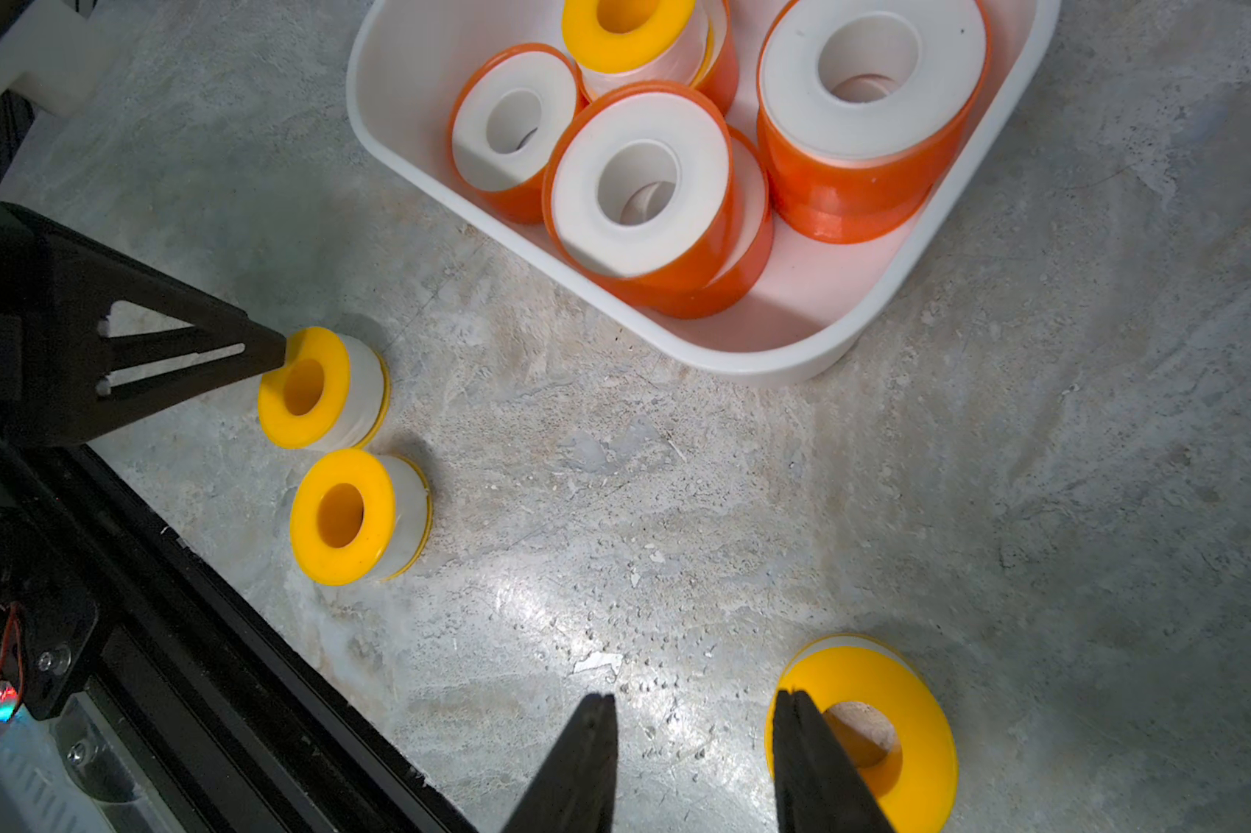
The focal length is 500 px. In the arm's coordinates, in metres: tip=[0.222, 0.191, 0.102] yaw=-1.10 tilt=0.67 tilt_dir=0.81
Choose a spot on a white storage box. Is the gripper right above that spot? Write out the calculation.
White storage box: pixel (762, 355)
Spot straight below the gripper: (752, 622)
Error right in the image ≈ 0.012 m
Error up in the image ≈ 0.078 m
Image right, in the arm's axes = (cos(yaw), sin(yaw)) = (cos(-1.10), sin(-1.10)) = (0.454, -0.891)
Image up, in the arm's axes = (-sin(yaw), cos(yaw)) = (0.891, 0.454)
Move = error right · image right + error up · image up = 0.012 · (0.454, -0.891) + 0.078 · (0.891, 0.454) = (0.075, 0.025) m
Target = tip + move = (0.222, 0.191) + (0.075, 0.025) = (0.297, 0.216) m
Length of the move = √(0.075² + 0.025²) = 0.079 m
Lined up (within 0.02 m)? 0.079 ≥ 0.02, so no
